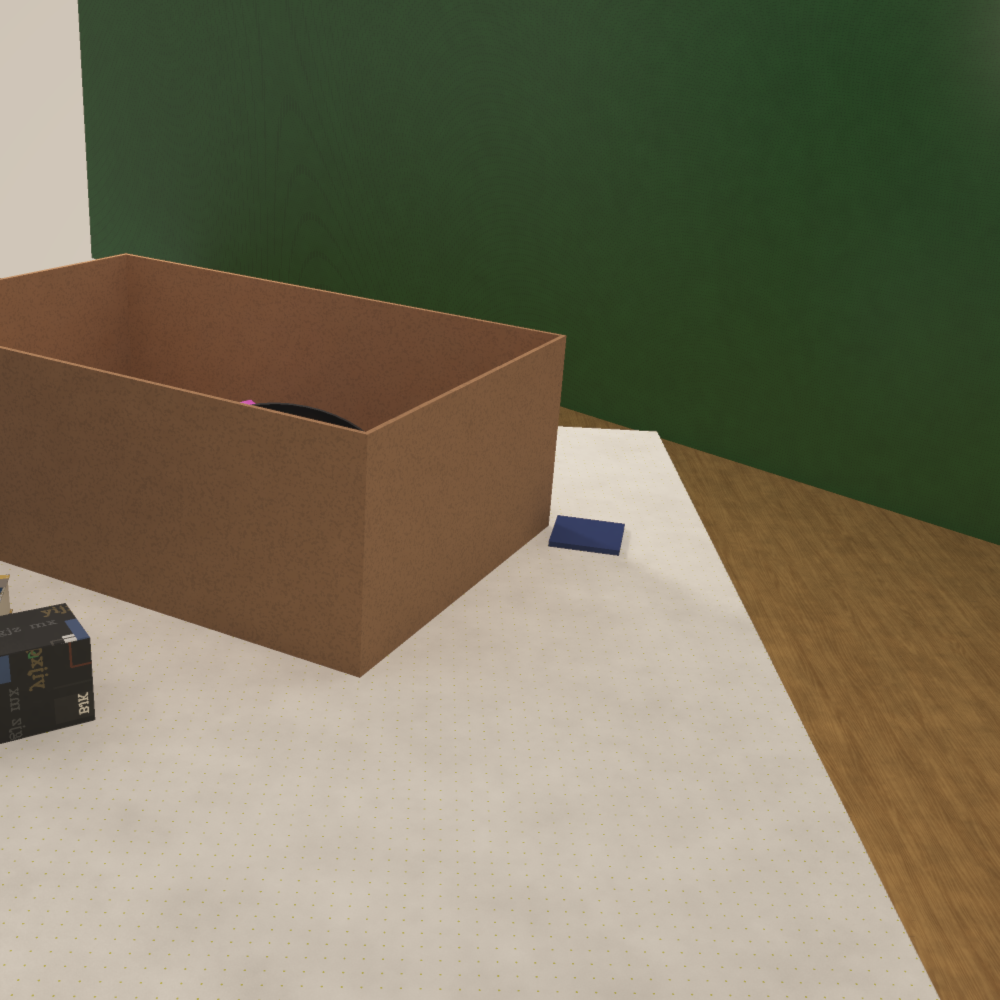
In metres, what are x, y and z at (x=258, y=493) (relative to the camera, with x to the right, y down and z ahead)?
(-0.204, -0.005, 1.037)

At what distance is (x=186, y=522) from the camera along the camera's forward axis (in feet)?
3.555

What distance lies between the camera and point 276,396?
1496 mm

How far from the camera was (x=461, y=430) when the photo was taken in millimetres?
1124

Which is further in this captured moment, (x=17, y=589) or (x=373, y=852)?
(x=17, y=589)

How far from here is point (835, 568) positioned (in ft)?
10.946

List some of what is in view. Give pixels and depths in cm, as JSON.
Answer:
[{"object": "tile", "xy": [587, 535], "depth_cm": 135.4}]

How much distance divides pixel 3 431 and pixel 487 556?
477mm

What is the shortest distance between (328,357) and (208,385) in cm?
18.9

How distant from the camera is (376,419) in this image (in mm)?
1442

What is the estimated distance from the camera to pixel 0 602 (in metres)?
1.070

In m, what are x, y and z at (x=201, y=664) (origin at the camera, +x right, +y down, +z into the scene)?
(-0.256, 0.141, 1.053)

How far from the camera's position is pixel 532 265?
4.445 m

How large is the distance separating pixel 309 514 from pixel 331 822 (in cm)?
26.7

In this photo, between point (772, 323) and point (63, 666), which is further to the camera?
point (772, 323)

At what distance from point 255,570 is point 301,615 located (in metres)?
0.057

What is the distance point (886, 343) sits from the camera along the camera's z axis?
3.646m

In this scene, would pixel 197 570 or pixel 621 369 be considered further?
pixel 621 369
